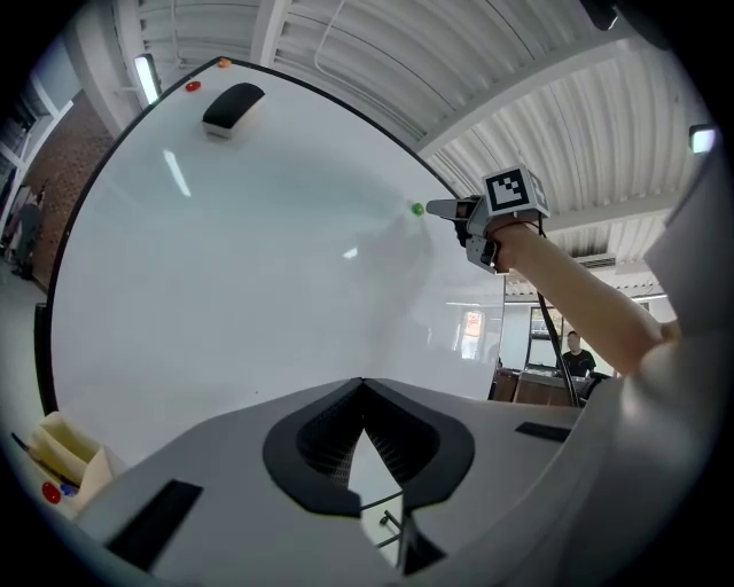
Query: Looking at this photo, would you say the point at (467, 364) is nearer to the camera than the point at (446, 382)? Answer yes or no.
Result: no
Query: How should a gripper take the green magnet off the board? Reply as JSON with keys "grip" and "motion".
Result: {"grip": "pinch it gently by its sides", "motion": "pull it straight away from the board"}
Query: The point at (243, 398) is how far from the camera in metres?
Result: 0.172 metres
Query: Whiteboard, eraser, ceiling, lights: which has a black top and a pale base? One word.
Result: Eraser
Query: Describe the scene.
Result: A large whiteboard with a dark frame fills much of the view, with an eraser and a few small colored magnets on it. An arm reaches in from the right with a gripper device bearing a black-and-white marker, near a green magnet. The room has a white corrugated ceiling with beams, and a person in dark clothing is in the background.
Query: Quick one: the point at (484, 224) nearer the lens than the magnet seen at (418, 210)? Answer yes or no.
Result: yes
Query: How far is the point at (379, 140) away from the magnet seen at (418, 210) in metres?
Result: 0.182 metres
